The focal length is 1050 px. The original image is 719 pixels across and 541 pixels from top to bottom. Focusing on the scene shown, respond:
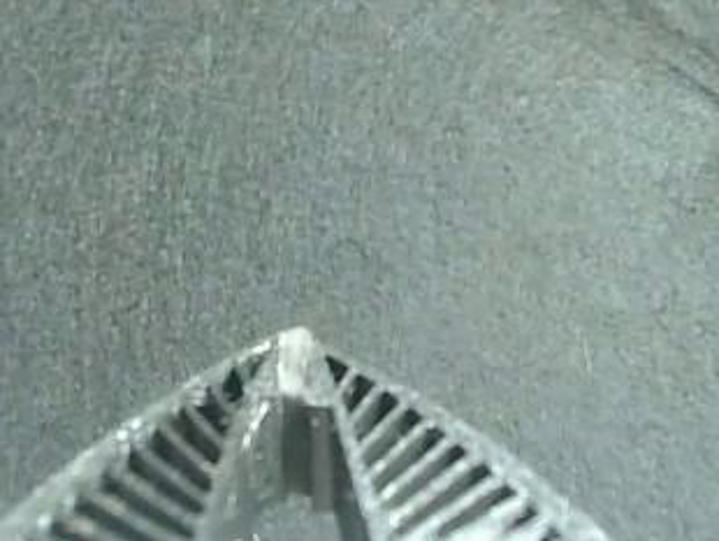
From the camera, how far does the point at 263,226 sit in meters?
0.19

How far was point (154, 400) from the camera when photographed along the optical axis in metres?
0.17

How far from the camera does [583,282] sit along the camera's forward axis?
183mm

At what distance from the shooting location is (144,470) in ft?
0.33

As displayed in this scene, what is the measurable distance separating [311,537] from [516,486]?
0.250ft

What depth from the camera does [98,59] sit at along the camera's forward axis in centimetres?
19.7

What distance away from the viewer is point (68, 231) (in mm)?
185

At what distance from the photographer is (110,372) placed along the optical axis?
0.577 feet

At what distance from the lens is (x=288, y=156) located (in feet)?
0.63

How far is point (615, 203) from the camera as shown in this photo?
18.9cm

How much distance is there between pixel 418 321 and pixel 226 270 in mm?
34

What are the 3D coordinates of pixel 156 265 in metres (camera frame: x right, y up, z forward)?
(-0.035, 0.001, 0.183)

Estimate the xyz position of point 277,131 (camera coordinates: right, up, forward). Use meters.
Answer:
(-0.015, 0.026, 0.192)

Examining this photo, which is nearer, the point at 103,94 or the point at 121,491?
the point at 121,491

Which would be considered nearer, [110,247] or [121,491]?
[121,491]

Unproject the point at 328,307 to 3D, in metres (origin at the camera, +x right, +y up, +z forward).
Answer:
(-0.005, -0.006, 0.180)

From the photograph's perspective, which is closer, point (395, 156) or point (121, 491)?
point (121, 491)

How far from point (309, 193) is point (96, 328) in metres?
0.04

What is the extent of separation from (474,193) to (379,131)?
0.070 feet

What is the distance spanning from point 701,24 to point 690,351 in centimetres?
6.8

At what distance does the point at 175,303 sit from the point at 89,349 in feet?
0.05
